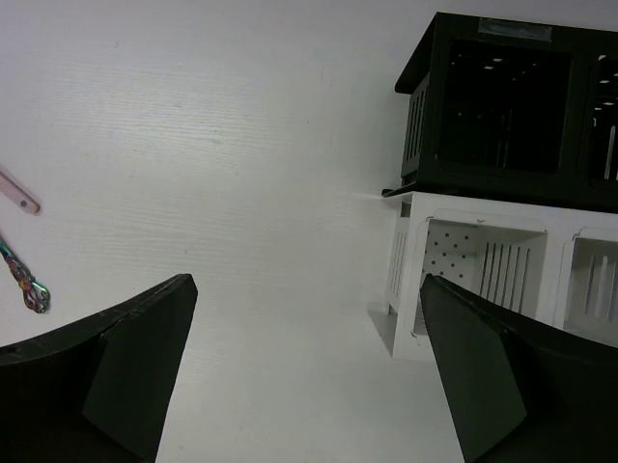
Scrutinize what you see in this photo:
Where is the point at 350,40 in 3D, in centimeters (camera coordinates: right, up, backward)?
(4.2, 18.0, -36.0)

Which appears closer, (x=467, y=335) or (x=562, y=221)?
(x=467, y=335)

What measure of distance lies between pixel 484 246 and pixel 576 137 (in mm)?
114

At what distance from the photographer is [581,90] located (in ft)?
0.75

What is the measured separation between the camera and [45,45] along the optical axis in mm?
367

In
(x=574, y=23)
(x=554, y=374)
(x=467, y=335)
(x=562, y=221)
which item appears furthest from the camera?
(x=574, y=23)

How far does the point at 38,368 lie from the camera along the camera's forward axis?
6.5cm

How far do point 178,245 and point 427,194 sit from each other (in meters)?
0.24

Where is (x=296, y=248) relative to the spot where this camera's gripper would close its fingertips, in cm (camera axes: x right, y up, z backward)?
(-0.8, 0.3, -21.7)

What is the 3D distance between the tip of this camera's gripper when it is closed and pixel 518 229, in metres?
0.16

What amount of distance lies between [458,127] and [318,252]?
169mm

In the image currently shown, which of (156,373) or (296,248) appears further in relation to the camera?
(296,248)

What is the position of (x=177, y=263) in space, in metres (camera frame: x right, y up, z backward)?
(-0.125, -0.033, -0.369)

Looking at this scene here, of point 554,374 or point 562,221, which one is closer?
point 554,374

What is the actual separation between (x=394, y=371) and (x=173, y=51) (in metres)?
0.38

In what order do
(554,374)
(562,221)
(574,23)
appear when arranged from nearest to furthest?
1. (554,374)
2. (562,221)
3. (574,23)

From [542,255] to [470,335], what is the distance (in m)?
0.17

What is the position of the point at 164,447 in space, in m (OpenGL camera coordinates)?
(-0.140, -0.216, -0.375)

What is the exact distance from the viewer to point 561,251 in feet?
0.76

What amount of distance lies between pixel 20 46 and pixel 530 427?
1.600 feet

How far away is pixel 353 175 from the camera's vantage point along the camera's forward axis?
36.3cm

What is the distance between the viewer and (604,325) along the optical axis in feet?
0.96

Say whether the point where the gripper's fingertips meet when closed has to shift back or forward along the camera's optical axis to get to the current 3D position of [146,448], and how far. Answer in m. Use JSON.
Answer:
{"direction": "back", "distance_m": 0.042}

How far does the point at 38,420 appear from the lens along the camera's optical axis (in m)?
0.07

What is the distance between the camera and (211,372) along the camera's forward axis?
371 millimetres

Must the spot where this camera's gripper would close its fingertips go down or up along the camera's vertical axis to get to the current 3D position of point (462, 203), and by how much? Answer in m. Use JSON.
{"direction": "up", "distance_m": 0.037}

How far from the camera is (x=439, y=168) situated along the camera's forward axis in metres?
0.23
